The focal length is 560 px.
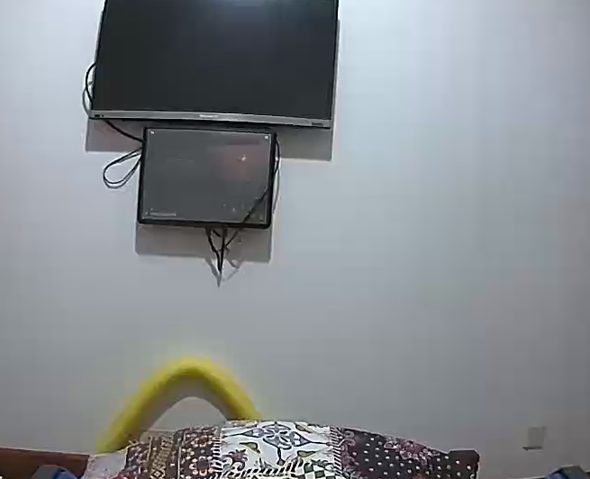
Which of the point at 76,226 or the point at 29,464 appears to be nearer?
the point at 29,464

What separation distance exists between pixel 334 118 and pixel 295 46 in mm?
259

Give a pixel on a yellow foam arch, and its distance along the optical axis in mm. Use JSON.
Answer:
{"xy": [186, 372], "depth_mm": 1644}

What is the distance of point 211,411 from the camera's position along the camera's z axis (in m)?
1.663

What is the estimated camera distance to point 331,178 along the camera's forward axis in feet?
5.618

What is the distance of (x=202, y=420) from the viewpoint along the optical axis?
1.658m

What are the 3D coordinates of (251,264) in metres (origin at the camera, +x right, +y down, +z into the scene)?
(-0.132, 0.074, 1.688)

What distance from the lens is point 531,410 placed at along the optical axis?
1830 mm

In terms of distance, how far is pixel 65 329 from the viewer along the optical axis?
1.616m

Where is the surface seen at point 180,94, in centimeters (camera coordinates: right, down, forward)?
(-33.5, -43.1, 157.6)

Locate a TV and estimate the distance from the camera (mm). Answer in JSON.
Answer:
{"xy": [213, 56], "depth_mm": 1585}

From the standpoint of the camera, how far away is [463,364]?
178.5 centimetres

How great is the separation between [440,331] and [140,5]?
1.415 metres

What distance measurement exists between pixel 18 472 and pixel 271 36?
4.453ft

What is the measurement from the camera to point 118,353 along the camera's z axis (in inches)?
64.56

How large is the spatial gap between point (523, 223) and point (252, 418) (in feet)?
3.672

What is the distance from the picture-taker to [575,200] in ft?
5.969

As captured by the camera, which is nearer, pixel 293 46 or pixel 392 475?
pixel 392 475
